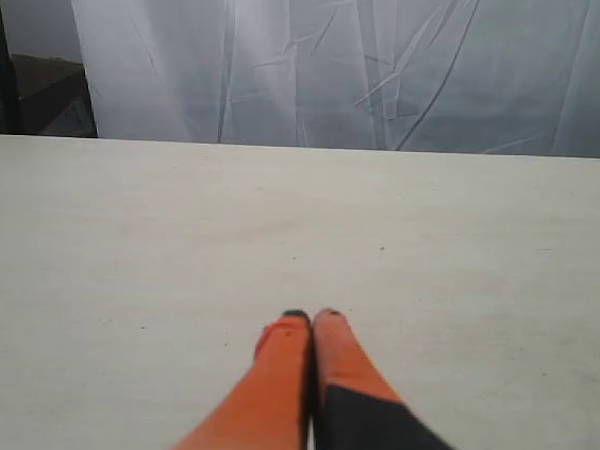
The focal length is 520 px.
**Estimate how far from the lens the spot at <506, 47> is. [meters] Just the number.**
0.756

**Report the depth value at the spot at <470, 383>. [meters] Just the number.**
0.366

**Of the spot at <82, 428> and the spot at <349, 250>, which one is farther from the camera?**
spot at <349, 250>

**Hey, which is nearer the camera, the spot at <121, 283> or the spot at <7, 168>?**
spot at <121, 283>

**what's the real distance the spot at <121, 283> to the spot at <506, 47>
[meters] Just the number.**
0.628

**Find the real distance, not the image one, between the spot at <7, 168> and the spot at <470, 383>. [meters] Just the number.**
0.556

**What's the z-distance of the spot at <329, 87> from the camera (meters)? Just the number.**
0.800

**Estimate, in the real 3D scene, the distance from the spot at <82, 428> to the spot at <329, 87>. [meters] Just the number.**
0.605

